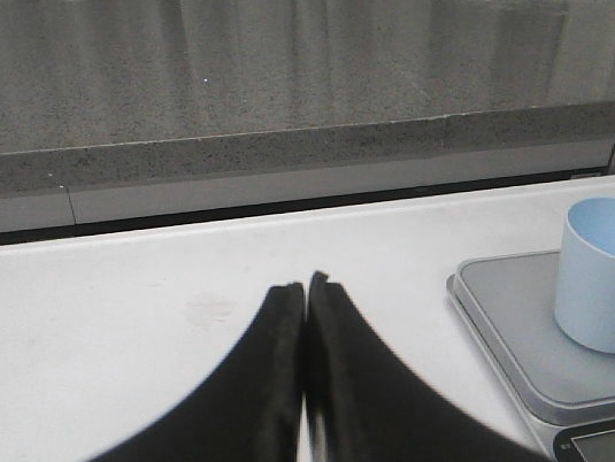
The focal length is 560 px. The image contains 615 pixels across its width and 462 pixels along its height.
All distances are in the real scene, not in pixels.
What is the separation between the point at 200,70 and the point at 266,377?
0.64m

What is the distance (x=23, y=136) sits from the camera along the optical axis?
0.52 m

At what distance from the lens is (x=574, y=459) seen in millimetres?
344

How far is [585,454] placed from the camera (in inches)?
13.67

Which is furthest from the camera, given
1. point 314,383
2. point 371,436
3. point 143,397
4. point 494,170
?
point 494,170

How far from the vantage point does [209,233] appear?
0.56 m

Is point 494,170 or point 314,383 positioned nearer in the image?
point 314,383

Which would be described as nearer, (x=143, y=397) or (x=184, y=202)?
(x=143, y=397)

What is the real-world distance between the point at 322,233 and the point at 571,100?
300 mm

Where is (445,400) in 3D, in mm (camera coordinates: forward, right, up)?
(76, 18, -22)

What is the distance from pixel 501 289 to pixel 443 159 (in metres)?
0.20

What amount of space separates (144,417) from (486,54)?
594 millimetres

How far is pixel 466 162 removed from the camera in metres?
0.61

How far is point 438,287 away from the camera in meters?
0.49

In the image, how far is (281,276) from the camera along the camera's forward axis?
50.6 cm

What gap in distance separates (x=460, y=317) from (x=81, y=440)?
289 millimetres

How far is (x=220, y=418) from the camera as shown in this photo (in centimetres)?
7.1

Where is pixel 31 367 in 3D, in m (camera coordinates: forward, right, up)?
(0.421, -0.201, -0.099)

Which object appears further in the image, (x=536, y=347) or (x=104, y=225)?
(x=104, y=225)

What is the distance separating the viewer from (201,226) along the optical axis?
568mm

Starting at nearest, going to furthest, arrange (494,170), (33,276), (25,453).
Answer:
(25,453) → (33,276) → (494,170)

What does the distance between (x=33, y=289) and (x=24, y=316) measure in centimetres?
3.3

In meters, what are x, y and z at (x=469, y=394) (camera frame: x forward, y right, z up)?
(0.402, 0.112, -0.112)
